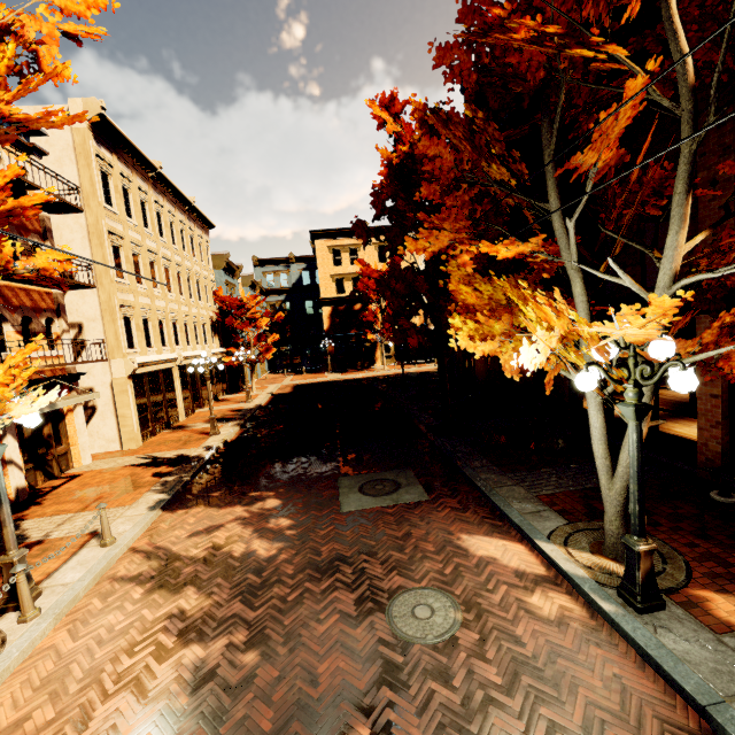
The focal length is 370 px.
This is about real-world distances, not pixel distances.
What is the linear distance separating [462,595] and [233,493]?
6775 mm

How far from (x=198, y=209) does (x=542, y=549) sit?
27523 millimetres

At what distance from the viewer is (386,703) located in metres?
3.93

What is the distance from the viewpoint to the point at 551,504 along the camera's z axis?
7.48 metres

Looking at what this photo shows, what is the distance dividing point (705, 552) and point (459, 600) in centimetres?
388

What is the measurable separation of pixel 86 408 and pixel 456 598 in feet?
52.9

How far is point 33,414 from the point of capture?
18.8ft

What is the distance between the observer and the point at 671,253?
450 centimetres

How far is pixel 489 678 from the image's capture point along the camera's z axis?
4.09 meters

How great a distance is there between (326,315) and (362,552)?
34.4 metres

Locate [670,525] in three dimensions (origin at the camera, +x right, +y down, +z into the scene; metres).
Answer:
(5.26, 2.74, 6.39)

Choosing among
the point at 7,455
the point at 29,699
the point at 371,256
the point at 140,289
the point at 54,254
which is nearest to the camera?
the point at 29,699

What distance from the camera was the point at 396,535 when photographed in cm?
712

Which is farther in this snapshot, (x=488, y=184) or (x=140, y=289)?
(x=140, y=289)

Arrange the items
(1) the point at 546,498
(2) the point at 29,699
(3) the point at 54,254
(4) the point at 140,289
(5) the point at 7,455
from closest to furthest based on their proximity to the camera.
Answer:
1. (2) the point at 29,699
2. (3) the point at 54,254
3. (1) the point at 546,498
4. (5) the point at 7,455
5. (4) the point at 140,289

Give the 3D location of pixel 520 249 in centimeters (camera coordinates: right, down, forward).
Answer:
(222, -170, 532)

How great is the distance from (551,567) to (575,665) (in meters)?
1.74

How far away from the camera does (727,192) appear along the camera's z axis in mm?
6965

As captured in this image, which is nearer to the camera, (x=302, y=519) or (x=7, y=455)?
(x=302, y=519)

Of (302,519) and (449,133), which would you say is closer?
(449,133)

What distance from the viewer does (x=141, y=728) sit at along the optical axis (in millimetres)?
3920

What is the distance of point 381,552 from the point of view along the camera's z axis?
6.61 metres

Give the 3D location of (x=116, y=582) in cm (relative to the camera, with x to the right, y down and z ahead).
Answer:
(-444, 381, 650)
